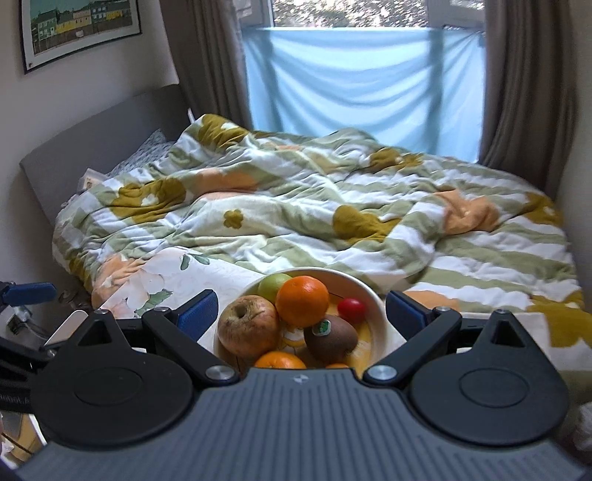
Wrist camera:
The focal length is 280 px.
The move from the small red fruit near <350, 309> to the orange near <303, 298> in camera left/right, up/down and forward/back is 2.2 in left, 1.0 in up and 1.6 in back.
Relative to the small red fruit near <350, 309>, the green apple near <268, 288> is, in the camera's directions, 3.8 in left, 1.0 in up and 0.4 in forward.
